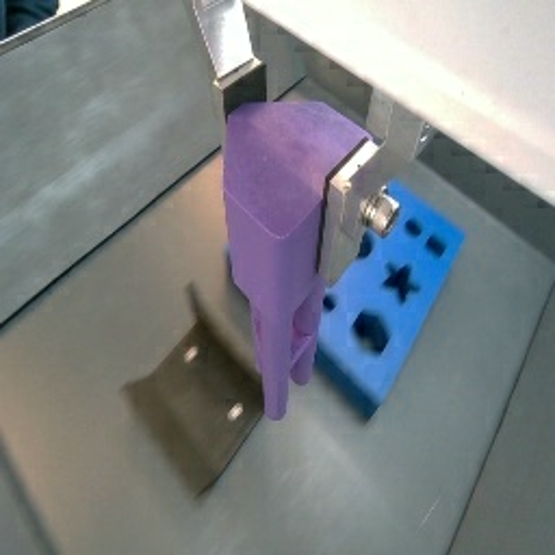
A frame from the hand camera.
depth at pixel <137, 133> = 494 mm
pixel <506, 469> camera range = 360 mm
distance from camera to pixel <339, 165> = 114 mm
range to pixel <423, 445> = 383 mm
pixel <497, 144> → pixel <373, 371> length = 323 mm
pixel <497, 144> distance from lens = 64 mm
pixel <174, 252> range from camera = 477 mm
